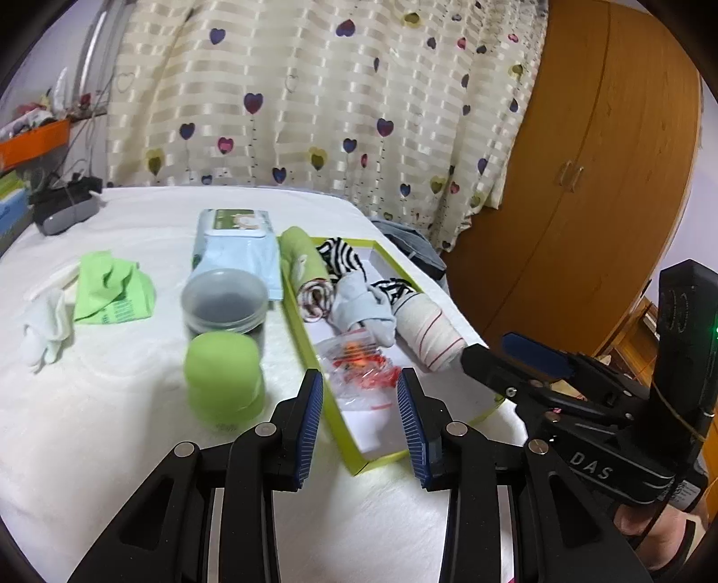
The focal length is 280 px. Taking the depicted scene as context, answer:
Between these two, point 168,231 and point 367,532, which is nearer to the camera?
point 367,532

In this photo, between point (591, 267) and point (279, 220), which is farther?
point (591, 267)

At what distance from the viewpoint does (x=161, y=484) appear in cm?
4.7

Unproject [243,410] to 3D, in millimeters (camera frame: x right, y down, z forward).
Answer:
(-68, 63, 147)

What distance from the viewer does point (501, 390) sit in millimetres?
125

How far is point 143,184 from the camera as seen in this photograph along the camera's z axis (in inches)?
19.46

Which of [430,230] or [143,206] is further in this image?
[430,230]

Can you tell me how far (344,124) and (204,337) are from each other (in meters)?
0.75

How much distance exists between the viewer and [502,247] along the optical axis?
942mm

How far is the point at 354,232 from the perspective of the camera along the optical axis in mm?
494

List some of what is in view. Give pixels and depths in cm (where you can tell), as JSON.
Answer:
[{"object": "shallow green-rimmed box", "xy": [333, 419], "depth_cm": 18.3}, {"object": "lidded clear jar", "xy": [225, 305]}, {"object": "blue wipes pack", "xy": [236, 251], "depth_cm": 23.5}, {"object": "pale blue sock", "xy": [366, 305], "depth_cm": 24.9}, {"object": "green rolled cloth", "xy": [303, 260], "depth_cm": 26.4}, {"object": "green cup", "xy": [223, 375], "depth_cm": 14.0}]

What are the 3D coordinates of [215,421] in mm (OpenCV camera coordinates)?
(-88, 72, 143)

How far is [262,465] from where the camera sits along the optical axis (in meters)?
0.06

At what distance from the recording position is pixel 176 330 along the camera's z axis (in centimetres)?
21.5

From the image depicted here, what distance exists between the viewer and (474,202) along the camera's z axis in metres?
0.94

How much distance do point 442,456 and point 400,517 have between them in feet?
0.42

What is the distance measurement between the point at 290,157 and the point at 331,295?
60.6cm

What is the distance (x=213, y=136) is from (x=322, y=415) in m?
0.72
